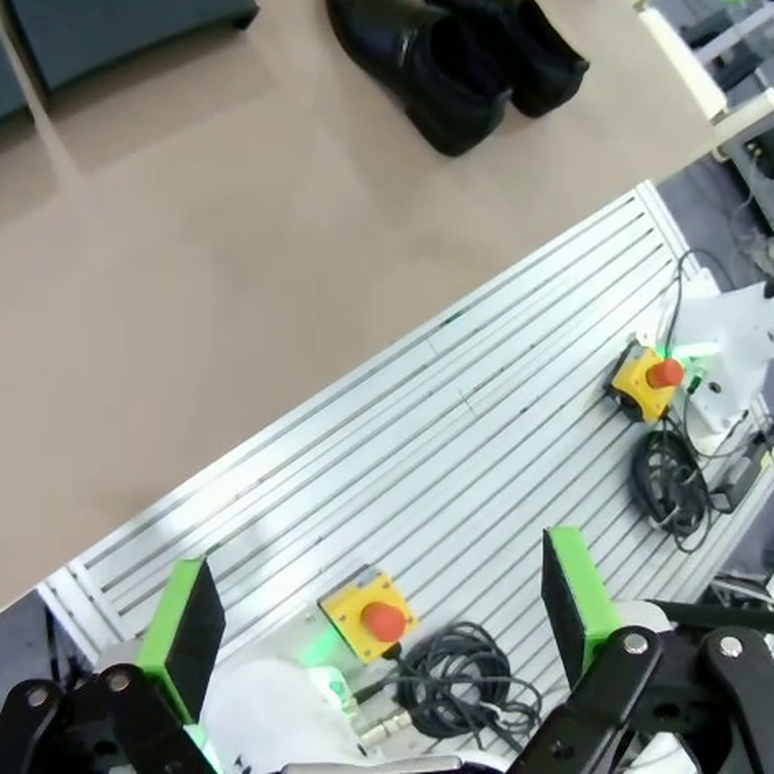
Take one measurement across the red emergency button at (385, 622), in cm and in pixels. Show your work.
Actual size ≈ 4.5 cm
Endpoints: (368, 605), (400, 637)
Size in pixels = √((400 - 368)² + (637 - 605)²) = 45 px
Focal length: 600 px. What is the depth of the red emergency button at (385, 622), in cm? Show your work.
Distance = focal length × actual size / size in pixels = 600 × 4.5 / 45 = 60.0 cm
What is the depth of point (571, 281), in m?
0.813
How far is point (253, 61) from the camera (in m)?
0.547
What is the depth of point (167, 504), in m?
0.601
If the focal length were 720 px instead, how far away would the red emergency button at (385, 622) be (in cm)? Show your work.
Distance = focal length × actual size / size in pixels = 720 × 4.5 / 45 = 72.0 cm
